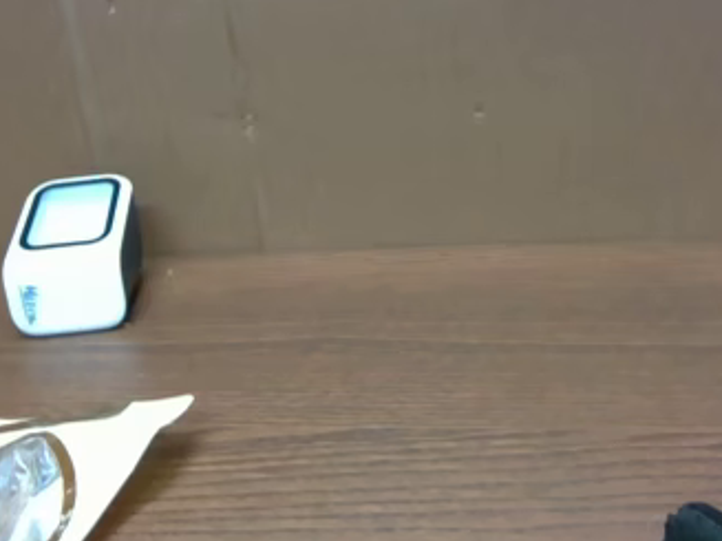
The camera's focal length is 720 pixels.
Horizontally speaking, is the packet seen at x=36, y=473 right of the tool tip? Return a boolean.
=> false
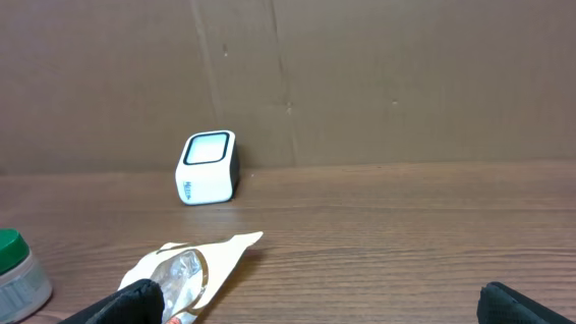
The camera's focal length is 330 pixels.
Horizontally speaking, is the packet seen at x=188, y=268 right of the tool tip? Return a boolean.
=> false
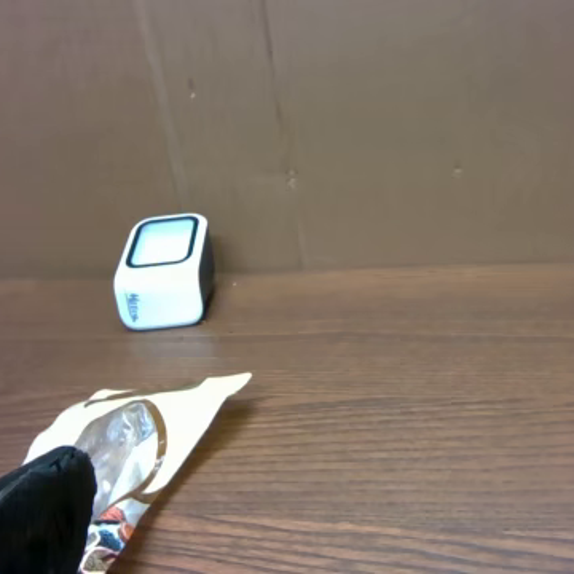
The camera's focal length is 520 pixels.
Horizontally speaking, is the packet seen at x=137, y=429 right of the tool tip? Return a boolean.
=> false
